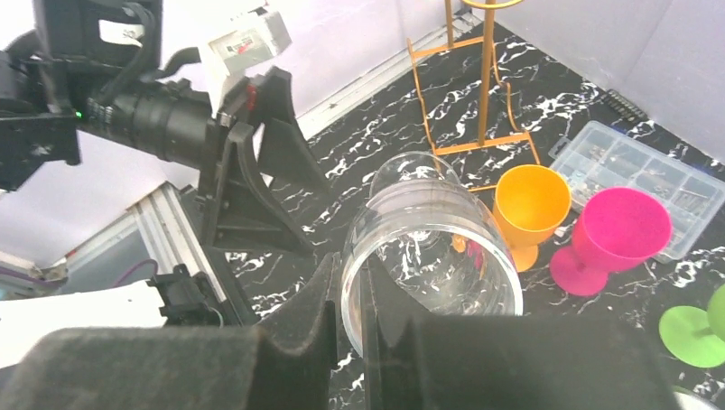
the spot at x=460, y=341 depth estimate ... 3.5 centimeters.
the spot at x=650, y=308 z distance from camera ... 51.7 centimeters.
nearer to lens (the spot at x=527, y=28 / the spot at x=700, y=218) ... The spot at x=700, y=218.
